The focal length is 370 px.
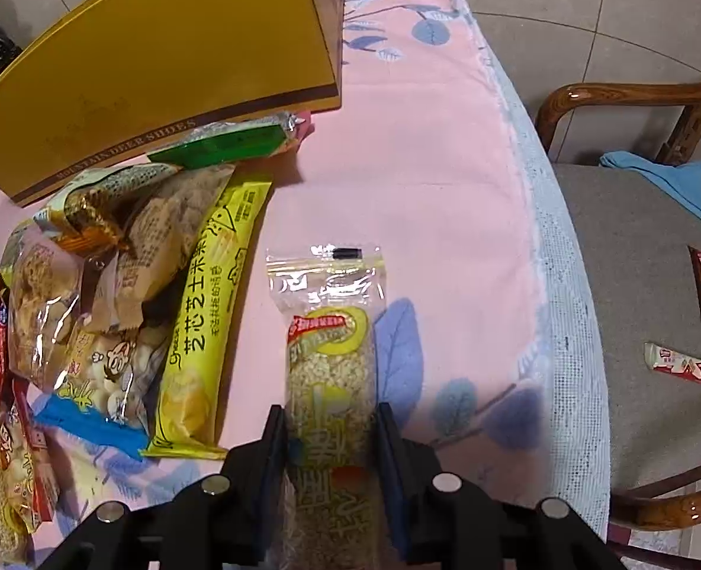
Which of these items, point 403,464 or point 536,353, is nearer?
point 403,464

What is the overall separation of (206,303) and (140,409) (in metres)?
0.052

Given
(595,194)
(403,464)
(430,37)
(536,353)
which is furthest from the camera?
(595,194)

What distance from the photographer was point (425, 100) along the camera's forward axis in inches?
7.65

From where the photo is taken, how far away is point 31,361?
0.131 m

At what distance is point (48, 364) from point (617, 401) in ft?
1.630

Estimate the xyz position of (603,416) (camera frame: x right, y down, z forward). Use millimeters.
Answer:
(100, 48, 111)

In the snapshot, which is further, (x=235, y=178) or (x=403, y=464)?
(x=235, y=178)

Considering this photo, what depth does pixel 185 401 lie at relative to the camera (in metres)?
0.115

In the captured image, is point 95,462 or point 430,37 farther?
point 430,37

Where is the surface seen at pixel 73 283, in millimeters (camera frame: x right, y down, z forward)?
(-140, -5, 147)

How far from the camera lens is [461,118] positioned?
0.601 ft

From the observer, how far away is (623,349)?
33.6 cm

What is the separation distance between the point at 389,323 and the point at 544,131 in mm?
491

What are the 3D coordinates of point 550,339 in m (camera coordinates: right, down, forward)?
(0.079, 0.019, 0.126)

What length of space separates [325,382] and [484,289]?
0.074m

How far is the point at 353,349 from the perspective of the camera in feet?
0.384

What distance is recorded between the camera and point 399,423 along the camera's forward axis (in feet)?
0.399

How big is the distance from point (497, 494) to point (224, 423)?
0.349ft

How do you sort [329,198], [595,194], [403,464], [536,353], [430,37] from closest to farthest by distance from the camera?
[403,464], [536,353], [329,198], [430,37], [595,194]

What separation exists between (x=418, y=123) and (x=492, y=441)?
16.1 centimetres

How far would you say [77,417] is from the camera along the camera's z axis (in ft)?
0.396

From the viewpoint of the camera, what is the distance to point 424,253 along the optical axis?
0.493 feet
